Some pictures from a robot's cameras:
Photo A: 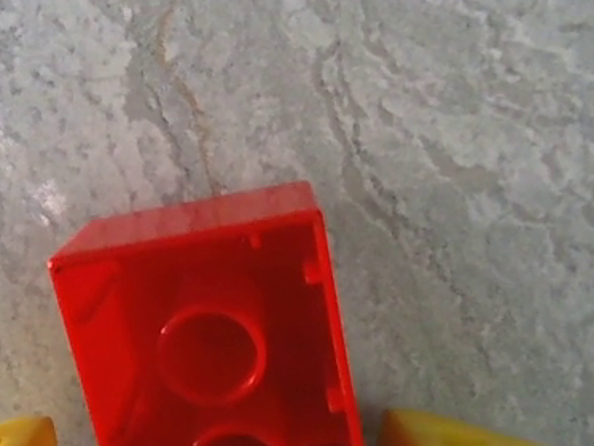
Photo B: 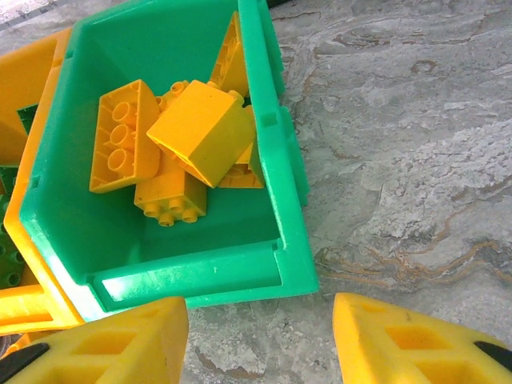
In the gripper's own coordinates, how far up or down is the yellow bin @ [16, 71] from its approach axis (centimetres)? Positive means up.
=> 5.6
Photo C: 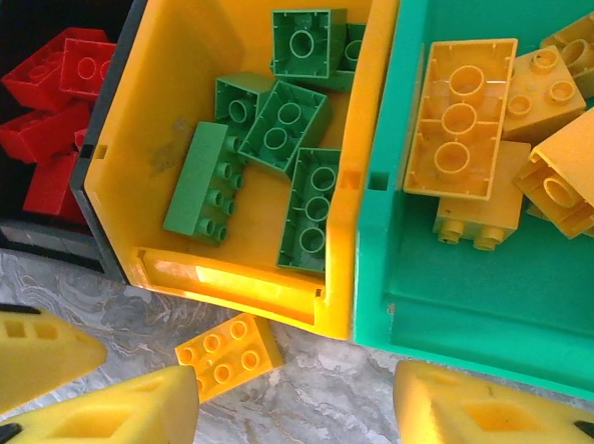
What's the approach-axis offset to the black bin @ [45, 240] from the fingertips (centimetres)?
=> 13.5
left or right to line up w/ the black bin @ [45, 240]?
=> left
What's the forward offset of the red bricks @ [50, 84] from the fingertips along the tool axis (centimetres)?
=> 17.5
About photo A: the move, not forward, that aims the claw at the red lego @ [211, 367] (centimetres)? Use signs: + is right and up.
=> (-0.1, 2.1)
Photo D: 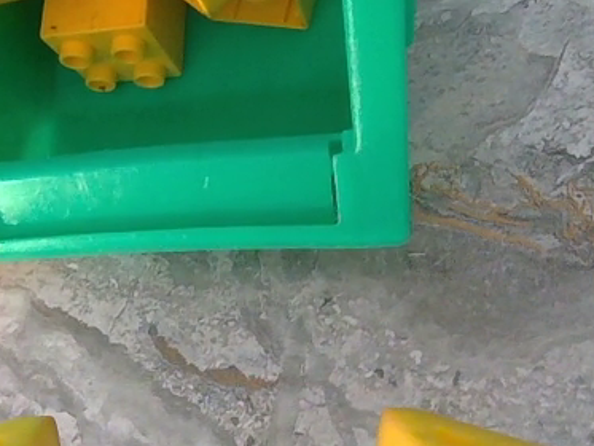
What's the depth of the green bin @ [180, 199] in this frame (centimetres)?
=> 14.1
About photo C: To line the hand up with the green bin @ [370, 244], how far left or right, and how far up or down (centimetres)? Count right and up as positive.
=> (2.6, 1.3)
